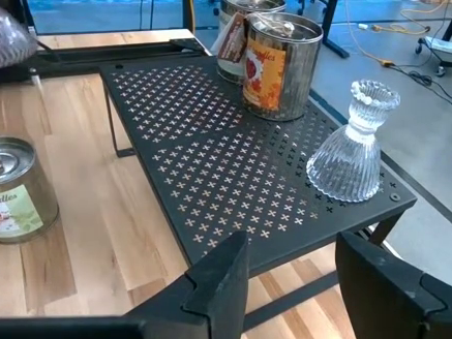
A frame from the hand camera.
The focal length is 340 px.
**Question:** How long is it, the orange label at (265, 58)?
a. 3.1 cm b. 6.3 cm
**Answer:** b

